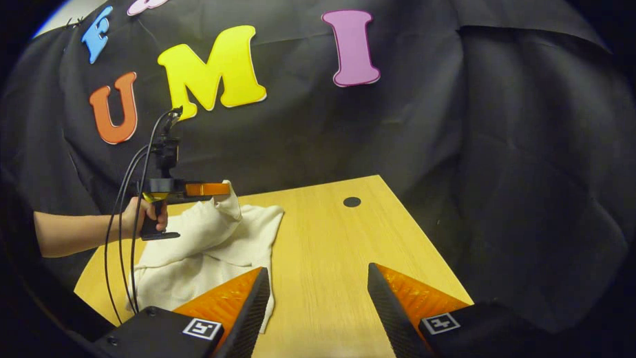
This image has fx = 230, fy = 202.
### Depth check: which is nearer the camera, the spot at (394, 177) or the spot at (437, 134)?
Looks like the spot at (437, 134).

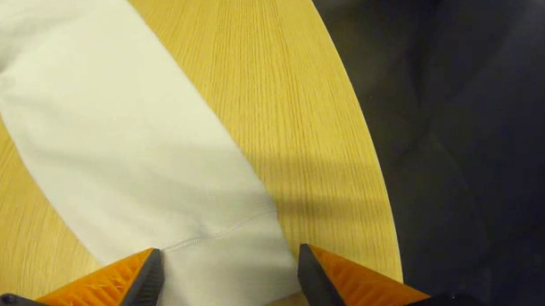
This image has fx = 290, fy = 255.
### Depth check: which is nearer the camera, the spot at (65, 180) or the spot at (405, 145)?
Looks like the spot at (65, 180).

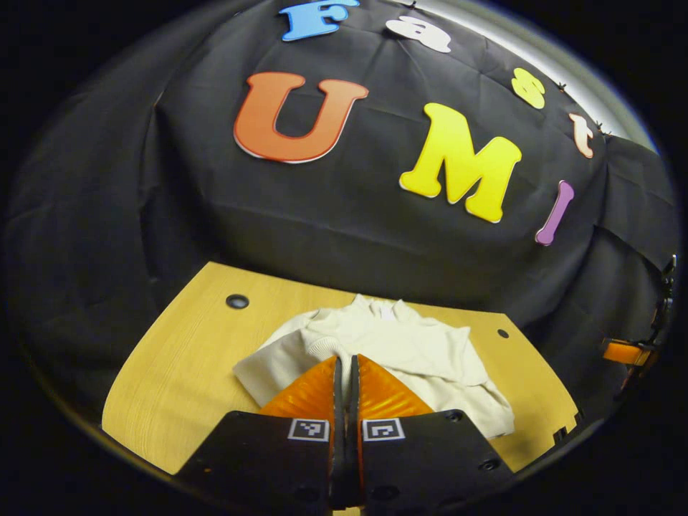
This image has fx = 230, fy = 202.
### Depth check: which is nearer the camera, the spot at (481, 364) or the spot at (227, 362)?
Looks like the spot at (227, 362).

